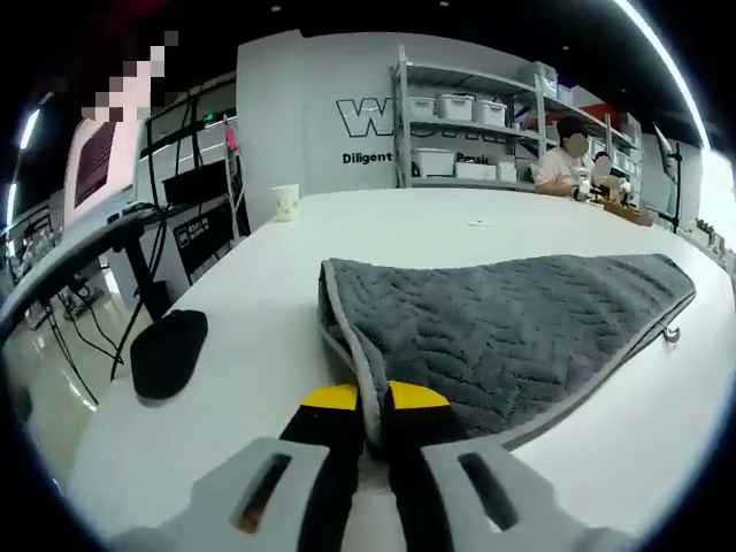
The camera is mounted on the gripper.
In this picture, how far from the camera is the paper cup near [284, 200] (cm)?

52.7

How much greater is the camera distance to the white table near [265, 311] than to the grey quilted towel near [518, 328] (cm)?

6.7

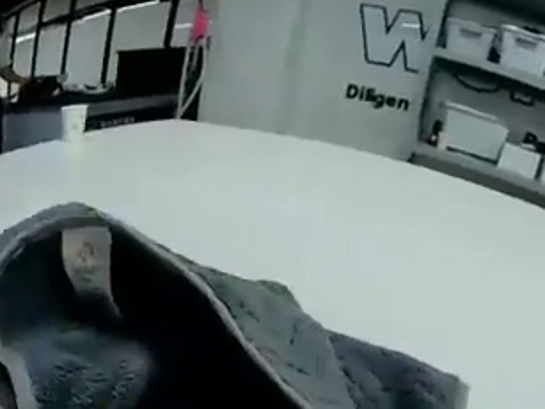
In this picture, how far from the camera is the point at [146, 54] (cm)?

339.6

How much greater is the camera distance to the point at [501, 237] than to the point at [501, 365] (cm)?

29.3

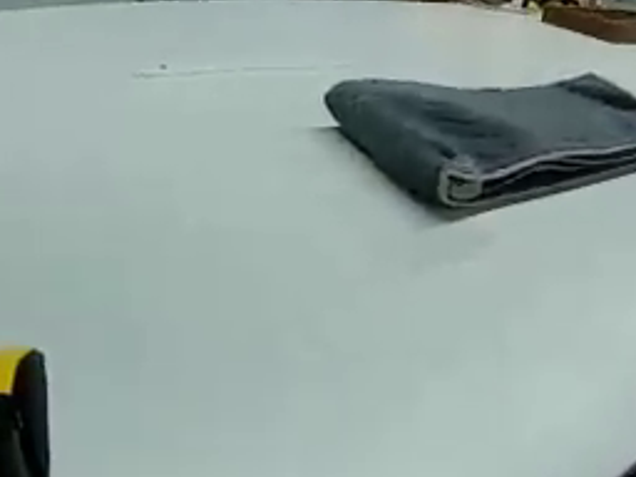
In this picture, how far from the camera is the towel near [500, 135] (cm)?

36.9

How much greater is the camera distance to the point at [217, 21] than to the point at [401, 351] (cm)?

66.5

